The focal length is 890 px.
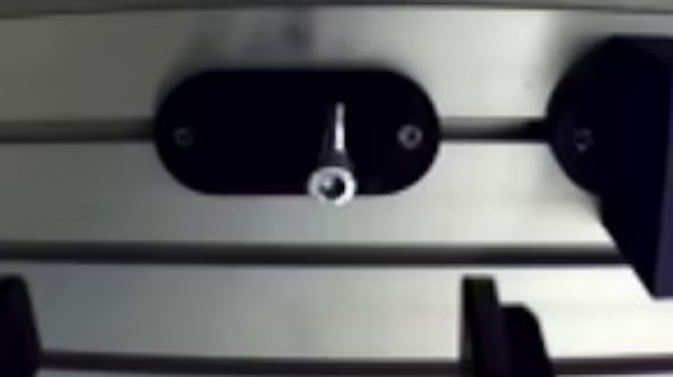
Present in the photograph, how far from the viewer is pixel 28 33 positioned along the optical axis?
12.72 inches

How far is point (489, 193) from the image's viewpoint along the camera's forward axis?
1.092 feet

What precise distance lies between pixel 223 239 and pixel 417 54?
4.06 inches

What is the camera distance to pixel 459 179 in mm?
332

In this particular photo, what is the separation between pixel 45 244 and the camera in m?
0.36

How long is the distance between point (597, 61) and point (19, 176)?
0.749ft

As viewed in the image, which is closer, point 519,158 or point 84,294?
point 519,158

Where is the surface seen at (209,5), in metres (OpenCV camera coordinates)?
(-0.047, -0.067, 0.321)

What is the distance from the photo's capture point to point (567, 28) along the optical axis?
0.31m

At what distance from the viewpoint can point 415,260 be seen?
34.7cm

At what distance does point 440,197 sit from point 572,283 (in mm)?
64

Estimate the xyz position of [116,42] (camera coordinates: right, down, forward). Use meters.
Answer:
(-0.083, -0.054, 0.323)

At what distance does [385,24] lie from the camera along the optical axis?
0.32 m

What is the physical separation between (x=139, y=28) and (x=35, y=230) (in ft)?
0.31

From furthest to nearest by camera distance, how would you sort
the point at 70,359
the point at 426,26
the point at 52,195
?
the point at 70,359 → the point at 52,195 → the point at 426,26

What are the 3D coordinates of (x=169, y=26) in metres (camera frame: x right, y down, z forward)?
(-0.062, -0.060, 0.320)

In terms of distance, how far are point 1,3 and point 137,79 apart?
0.217ft

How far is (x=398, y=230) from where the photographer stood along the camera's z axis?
13.34 inches

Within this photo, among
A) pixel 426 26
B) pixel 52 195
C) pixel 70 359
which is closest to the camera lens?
pixel 426 26

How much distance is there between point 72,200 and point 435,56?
15.2 cm

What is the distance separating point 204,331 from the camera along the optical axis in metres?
0.36

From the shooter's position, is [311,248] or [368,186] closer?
[368,186]

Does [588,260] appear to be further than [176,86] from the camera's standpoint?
Yes
